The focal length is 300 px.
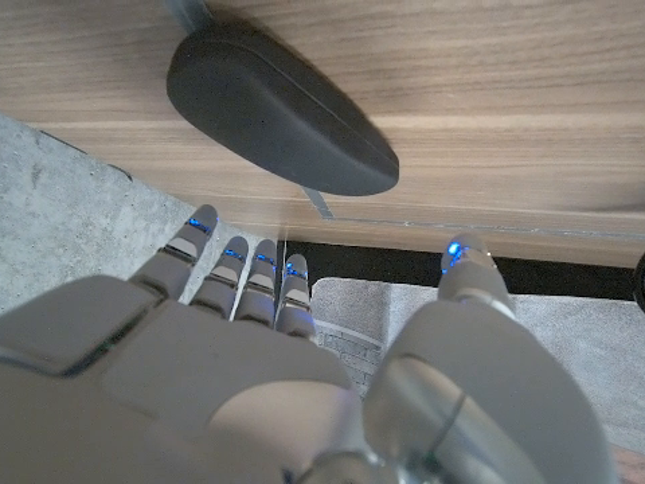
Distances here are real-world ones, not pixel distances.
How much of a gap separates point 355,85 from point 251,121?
59 mm

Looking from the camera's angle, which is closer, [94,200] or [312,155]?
[312,155]

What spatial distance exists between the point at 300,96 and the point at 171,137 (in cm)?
15.7

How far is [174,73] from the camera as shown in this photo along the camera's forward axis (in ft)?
0.435

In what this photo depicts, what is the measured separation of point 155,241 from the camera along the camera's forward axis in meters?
0.412

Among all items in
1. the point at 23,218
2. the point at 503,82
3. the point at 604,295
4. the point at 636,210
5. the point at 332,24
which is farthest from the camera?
the point at 604,295

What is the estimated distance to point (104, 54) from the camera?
0.157 meters

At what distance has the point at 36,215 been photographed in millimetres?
262

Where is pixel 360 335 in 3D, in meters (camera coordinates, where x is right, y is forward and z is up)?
(0.078, 0.621, -0.180)

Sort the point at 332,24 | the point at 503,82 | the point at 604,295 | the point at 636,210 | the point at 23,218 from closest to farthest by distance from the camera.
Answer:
the point at 332,24
the point at 503,82
the point at 23,218
the point at 636,210
the point at 604,295

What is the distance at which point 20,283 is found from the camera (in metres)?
0.253

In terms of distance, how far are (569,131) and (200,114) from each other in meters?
0.212

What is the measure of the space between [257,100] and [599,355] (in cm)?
69.4

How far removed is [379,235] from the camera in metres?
0.545

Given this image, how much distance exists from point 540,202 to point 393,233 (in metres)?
0.228

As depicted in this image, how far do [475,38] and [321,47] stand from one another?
2.56 inches

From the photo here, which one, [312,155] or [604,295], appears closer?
[312,155]

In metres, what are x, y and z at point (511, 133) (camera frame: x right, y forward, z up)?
(0.118, 0.194, 0.063)

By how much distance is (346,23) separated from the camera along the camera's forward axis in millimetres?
127

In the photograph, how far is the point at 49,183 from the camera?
0.271m

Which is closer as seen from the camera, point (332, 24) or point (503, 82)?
point (332, 24)

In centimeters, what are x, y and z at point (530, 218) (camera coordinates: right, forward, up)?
(23.7, 35.4, 2.5)

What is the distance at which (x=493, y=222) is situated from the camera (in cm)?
38.5
